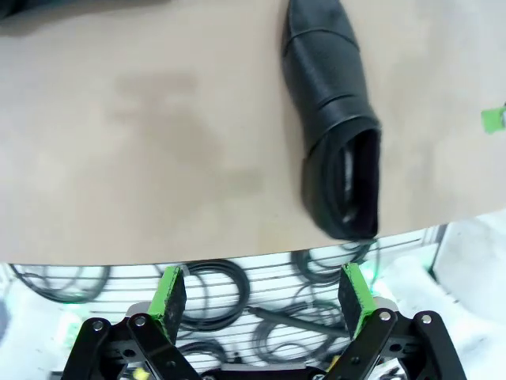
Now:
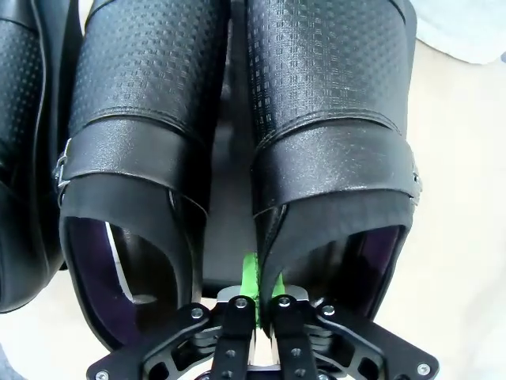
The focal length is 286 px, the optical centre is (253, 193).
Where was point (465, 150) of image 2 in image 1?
out of view
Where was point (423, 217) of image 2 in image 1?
out of view
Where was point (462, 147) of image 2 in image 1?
out of view
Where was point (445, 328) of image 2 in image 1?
hidden
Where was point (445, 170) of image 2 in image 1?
out of view
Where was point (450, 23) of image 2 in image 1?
out of view
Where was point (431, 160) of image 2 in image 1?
out of view
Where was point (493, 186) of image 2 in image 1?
out of view
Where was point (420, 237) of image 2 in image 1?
out of view
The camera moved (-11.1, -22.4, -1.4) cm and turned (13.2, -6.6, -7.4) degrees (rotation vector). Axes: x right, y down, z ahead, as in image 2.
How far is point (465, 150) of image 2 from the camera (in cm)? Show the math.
Same point in image 1: out of view, so can't triangulate
Depth by eye ≈ 28.6 cm
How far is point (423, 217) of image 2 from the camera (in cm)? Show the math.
Same point in image 1: out of view, so can't triangulate
Depth by eye ≈ 29.3 cm
